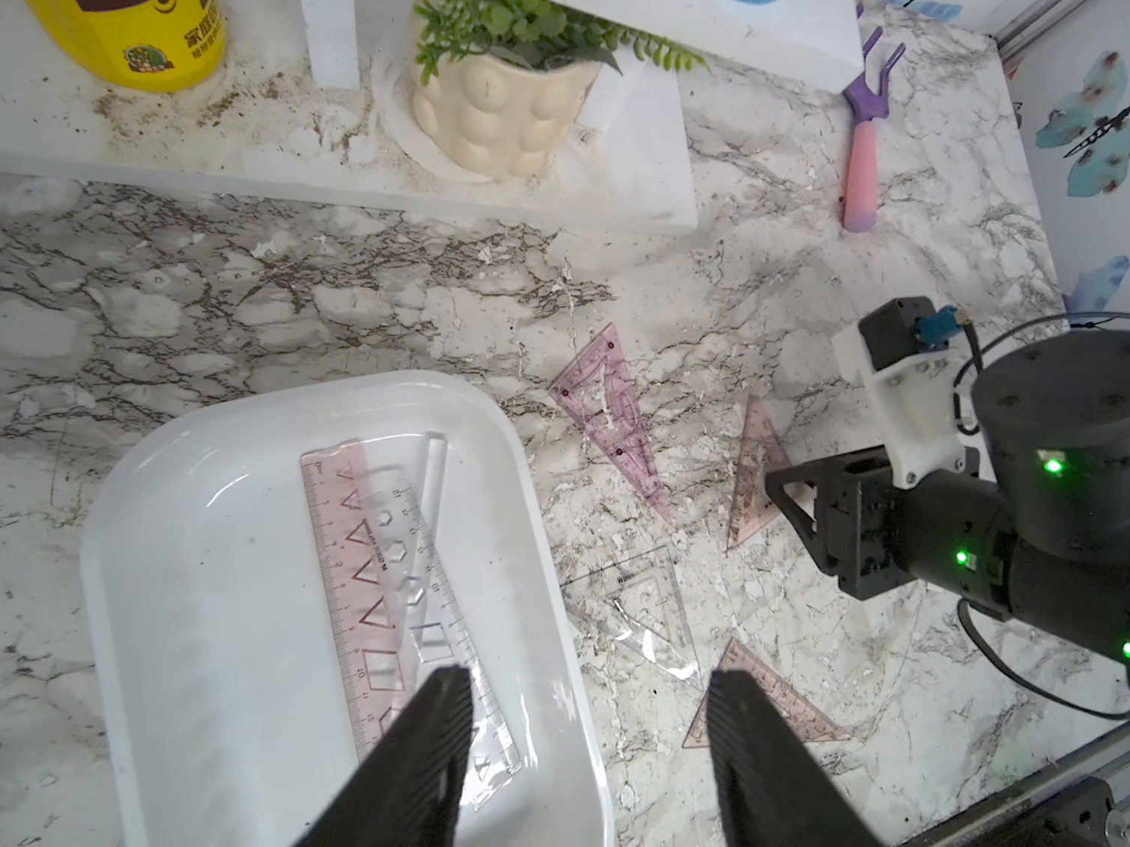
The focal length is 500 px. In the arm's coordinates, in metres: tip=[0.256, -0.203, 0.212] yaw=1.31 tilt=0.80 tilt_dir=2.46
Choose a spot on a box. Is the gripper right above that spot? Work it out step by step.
Box: at (191, 610)
Where the gripper would land: (447, 595)
Offset right in the image ≈ -0.113 m
Offset up in the image ≈ -0.002 m
Image right, in the arm's axes = (cos(yaw), sin(yaw)) = (cos(1.31), sin(1.31)) = (0.258, 0.966)
Image up, in the arm's axes = (-sin(yaw), cos(yaw)) = (-0.966, 0.258)
Move = offset right × image right + offset up × image up = -0.113 × (0.258, 0.966) + (-0.002) × (-0.966, 0.258) = (-0.027, -0.110) m
Target = tip + move = (0.256, -0.203) + (-0.027, -0.110) = (0.229, -0.313) m
Distance to move = √((-0.027)² + (-0.110)²) = 0.113 m
Lined up (within 0.02 m)? 0.113 ≥ 0.02, so no
